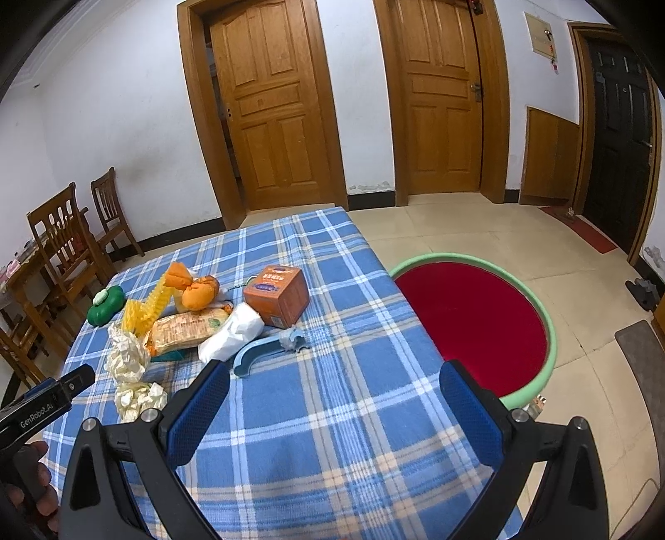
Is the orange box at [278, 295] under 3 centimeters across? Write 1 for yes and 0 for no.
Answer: 0
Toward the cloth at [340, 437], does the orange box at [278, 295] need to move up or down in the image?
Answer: down
